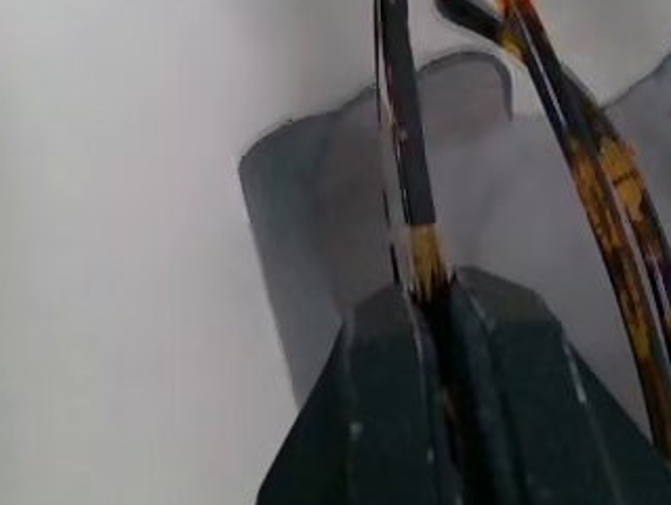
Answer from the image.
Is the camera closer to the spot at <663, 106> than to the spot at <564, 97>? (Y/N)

N

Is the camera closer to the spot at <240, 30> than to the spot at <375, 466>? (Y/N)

N

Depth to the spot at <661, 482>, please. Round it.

6 centimeters.

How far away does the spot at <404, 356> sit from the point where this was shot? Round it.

Maybe 7 centimeters.

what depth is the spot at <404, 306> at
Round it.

8 centimeters, roughly.

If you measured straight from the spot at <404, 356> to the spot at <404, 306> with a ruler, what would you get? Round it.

About 1 centimeter apart.

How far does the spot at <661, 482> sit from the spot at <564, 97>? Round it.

It's about 6 centimeters.

